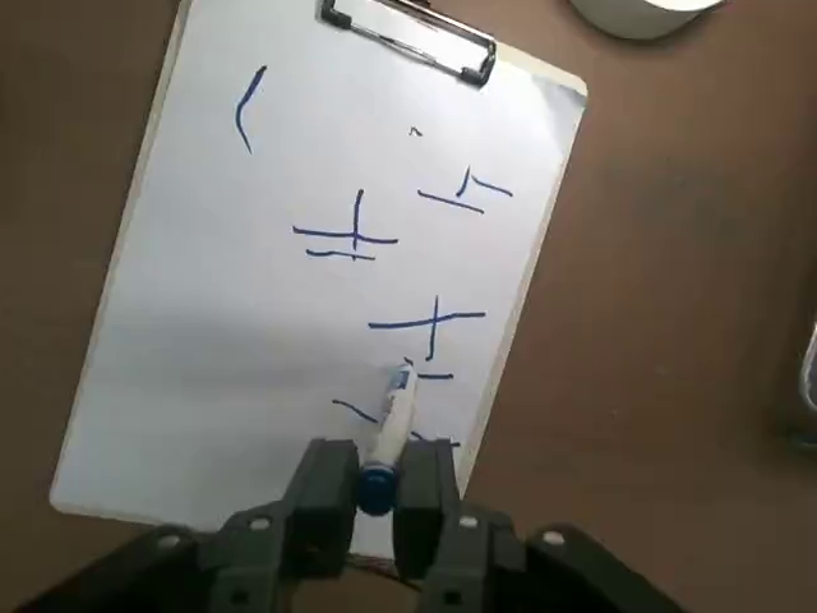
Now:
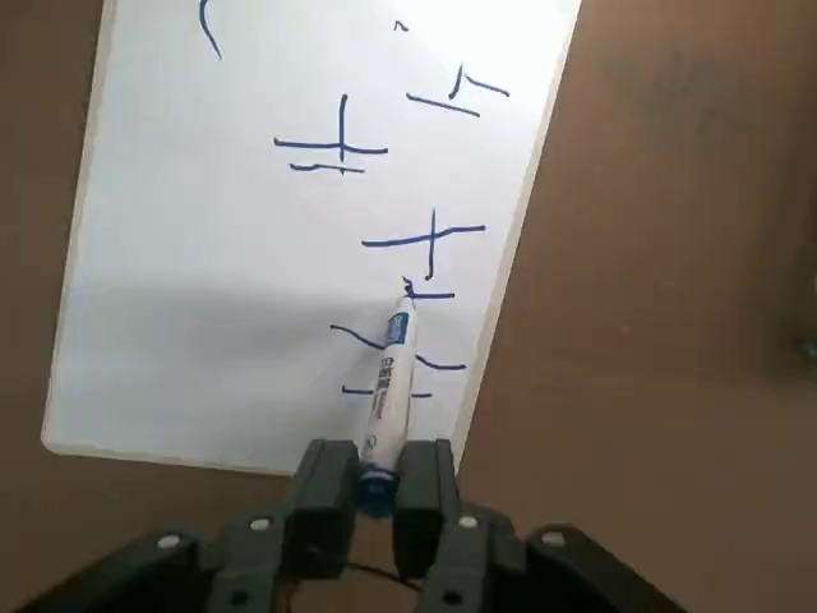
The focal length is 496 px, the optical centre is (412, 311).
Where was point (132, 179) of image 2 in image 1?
[160, 258]
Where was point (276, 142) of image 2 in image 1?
[295, 229]
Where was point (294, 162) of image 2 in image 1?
[310, 248]
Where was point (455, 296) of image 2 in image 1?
[453, 377]
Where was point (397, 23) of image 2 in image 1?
[413, 129]
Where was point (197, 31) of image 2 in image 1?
[232, 131]
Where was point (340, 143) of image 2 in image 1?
[353, 233]
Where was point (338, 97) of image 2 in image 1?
[355, 192]
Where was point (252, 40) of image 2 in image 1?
[280, 139]
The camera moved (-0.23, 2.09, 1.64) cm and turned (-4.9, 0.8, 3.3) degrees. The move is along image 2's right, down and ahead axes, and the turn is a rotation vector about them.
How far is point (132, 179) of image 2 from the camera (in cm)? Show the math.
Same point in image 1: (160, 258)
Lens distortion: small
With the camera's turn undone = (160, 258) rotated by (4.9, -0.8, -3.3) degrees = (144, 229)
Disparity in y = 229 − 179 = 50 px
Pixels from centre = 229 − 311 = -82 px
Depth = (focal length × move down − pixels from centre × move ahead) ÷ disparity = (496 × 2.09 − (-82) × 1.64) ÷ 50 = (1036.64 − (-134.48)) ÷ 50 = 1171.12 ÷ 50 = 23.4 cm
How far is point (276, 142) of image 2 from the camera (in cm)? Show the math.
Same point in image 1: (295, 229)
Lens distortion: small
With the camera's turn undone = (295, 229) rotated by (4.9, -0.8, -3.3) degrees = (280, 192)
Disparity in y = 192 − 142 = 50 px
Pixels from centre = 192 − 311 = -119 px
Depth = (focal length × move down − pixels from centre × move ahead) ÷ disparity = (496 × 2.09 − (-119) × 1.64) ÷ 50 = (1036.64 − (-195.16)) ÷ 50 = 1231.8 ÷ 50 = 24.6 cm
